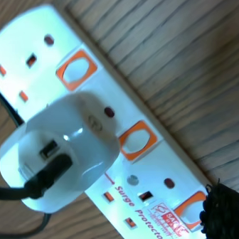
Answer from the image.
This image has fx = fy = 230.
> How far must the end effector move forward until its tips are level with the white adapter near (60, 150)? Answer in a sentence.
The fingertips would draw even with the white adapter near (60, 150) after a forward move of 21 mm.
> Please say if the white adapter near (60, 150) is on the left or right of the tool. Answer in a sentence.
From the hand's current position, the white adapter near (60, 150) is to the left.
